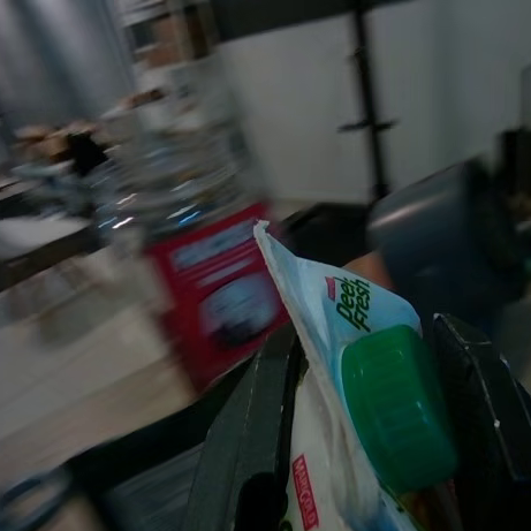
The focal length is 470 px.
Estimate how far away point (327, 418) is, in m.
0.07
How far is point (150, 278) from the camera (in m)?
0.33
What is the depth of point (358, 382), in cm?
7.8
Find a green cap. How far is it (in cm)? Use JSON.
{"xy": [393, 394], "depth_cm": 7.5}
